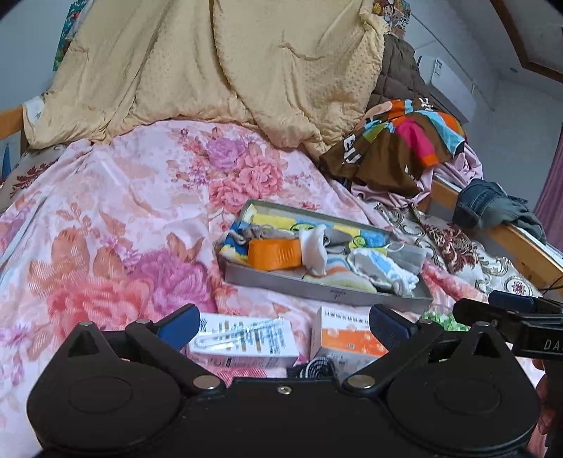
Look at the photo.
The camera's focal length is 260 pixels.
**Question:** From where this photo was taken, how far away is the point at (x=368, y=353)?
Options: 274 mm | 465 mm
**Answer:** 274 mm

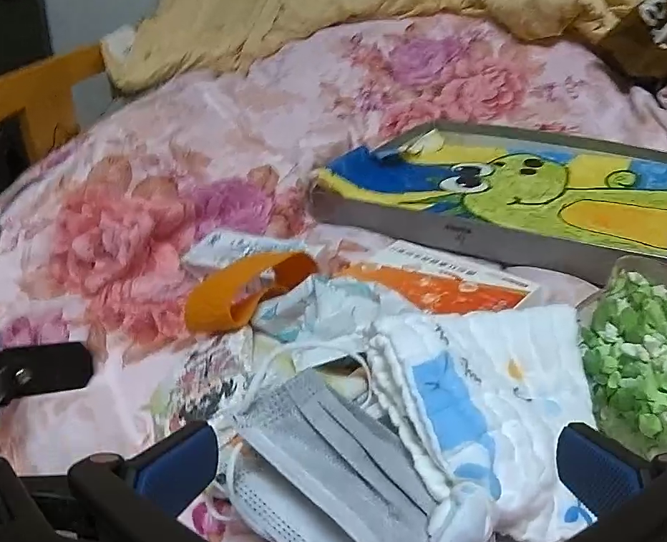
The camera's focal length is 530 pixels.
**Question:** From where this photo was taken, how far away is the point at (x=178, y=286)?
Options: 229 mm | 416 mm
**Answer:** 416 mm

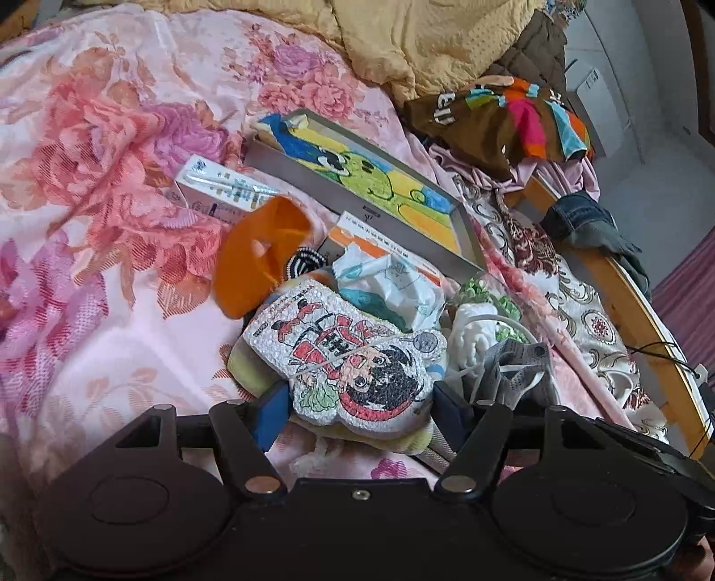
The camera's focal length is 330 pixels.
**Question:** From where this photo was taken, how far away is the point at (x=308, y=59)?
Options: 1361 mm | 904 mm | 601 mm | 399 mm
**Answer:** 601 mm

